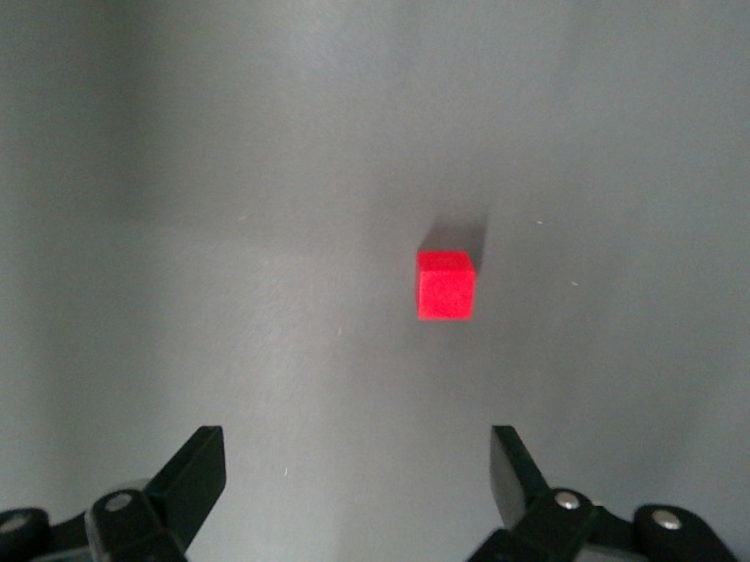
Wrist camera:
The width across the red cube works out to 36 mm.
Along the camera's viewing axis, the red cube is 283 mm out.
